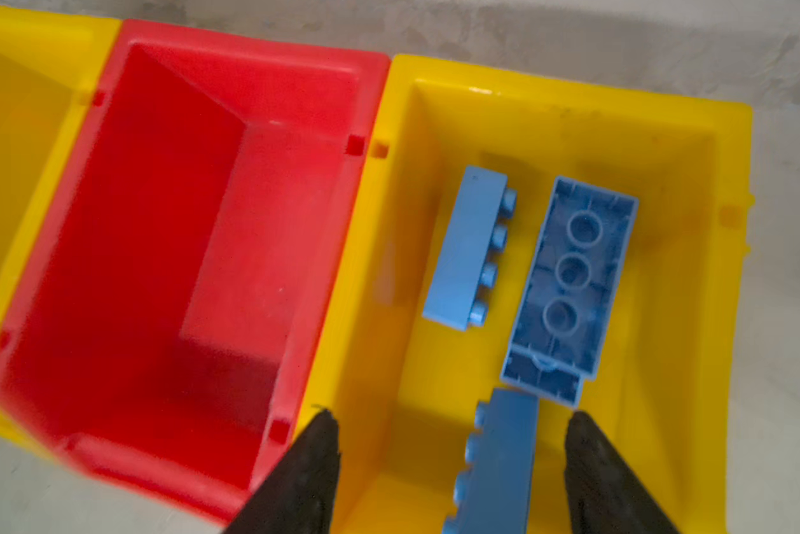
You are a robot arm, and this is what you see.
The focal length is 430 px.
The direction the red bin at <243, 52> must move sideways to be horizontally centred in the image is right.
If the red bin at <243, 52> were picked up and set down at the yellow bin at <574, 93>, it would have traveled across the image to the right.
